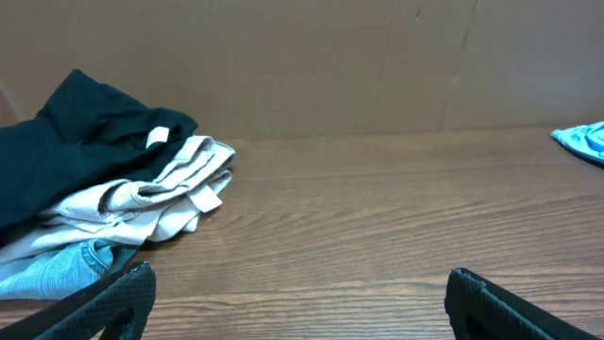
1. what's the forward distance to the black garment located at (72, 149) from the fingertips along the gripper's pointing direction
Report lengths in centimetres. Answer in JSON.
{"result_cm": 23.8}
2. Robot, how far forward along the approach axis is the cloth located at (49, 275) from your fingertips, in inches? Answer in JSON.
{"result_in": 5.1}
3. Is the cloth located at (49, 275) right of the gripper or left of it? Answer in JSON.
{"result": "left"}
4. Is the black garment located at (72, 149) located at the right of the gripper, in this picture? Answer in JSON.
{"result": false}
